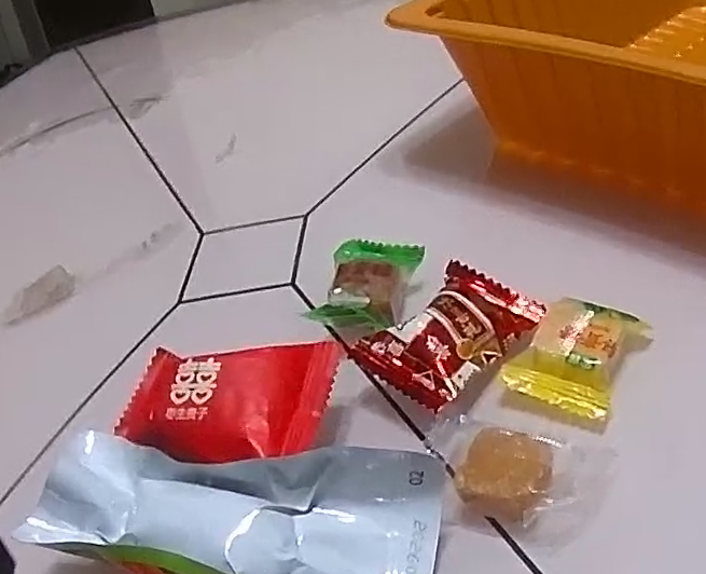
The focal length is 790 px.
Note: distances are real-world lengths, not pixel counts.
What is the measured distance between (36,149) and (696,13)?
40.3 centimetres

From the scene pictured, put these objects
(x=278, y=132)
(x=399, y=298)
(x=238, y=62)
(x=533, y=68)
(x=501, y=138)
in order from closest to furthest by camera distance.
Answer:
(x=399, y=298) → (x=533, y=68) → (x=501, y=138) → (x=278, y=132) → (x=238, y=62)

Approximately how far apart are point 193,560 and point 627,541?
0.106 m

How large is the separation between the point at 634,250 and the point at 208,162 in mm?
212

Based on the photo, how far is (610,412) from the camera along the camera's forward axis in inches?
8.48

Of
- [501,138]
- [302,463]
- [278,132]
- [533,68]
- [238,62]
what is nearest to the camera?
[302,463]

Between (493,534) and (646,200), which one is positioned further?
(646,200)

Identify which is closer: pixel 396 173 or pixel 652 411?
pixel 652 411

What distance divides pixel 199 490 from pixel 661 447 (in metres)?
0.122

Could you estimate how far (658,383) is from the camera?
221mm

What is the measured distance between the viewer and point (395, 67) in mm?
436

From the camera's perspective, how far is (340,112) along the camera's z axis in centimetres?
40.2

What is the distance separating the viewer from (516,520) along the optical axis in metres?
0.193

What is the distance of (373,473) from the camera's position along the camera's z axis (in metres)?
0.192

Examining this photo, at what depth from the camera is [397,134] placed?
1.216ft

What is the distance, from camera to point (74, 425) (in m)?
0.262

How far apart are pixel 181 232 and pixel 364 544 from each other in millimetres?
195

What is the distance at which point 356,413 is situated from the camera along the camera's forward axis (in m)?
0.236

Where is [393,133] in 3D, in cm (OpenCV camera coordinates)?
(1.7, -7.2, 37.1)

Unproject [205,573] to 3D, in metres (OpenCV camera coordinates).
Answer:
(-0.036, 0.064, 0.177)

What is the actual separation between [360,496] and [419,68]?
0.962ft

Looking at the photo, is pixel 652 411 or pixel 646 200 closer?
pixel 652 411

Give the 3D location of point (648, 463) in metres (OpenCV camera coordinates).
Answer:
(0.078, 0.045, 0.199)
